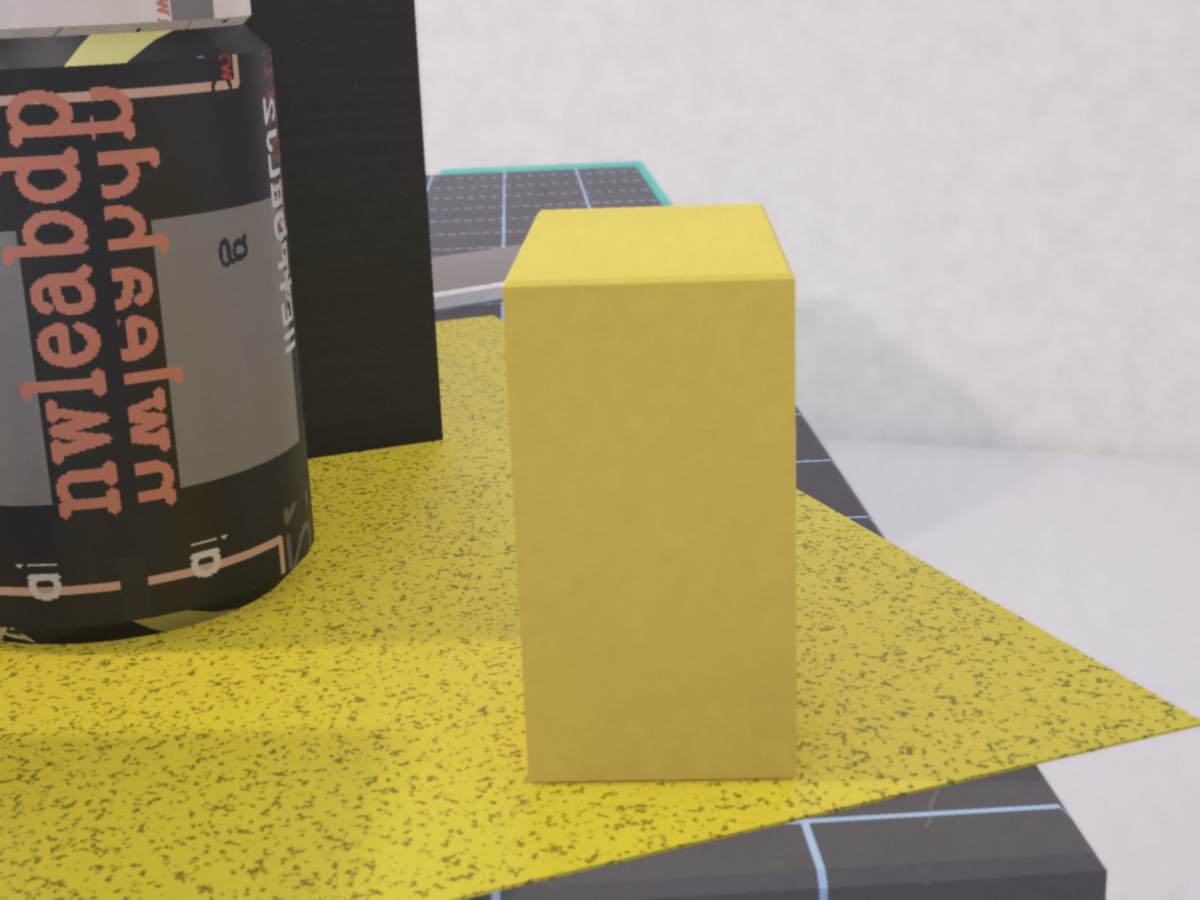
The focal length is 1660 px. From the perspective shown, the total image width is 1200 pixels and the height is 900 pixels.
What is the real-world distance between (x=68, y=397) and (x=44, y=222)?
34mm

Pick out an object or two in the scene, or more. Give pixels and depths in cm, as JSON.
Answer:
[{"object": "box", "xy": [655, 493], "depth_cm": 25.8}]

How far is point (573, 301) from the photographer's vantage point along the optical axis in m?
0.250

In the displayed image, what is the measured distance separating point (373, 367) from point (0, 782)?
20.3 centimetres

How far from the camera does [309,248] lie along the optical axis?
0.449m

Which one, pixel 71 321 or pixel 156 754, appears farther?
pixel 71 321

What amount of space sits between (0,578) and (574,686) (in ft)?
0.431

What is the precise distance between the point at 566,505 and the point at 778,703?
4.8 centimetres

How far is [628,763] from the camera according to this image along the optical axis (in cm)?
27.1

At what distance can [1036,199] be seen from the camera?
3.447 m

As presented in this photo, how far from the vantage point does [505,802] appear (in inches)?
10.53

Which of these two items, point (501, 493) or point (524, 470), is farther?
point (501, 493)

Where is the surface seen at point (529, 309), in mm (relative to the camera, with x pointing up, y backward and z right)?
(21, -250, -11)

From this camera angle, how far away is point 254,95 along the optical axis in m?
0.335

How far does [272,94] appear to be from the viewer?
1.137 feet

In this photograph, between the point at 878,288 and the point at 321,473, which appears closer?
the point at 321,473

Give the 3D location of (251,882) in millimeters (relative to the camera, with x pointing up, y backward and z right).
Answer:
(-64, -247, -52)

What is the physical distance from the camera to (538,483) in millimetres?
258
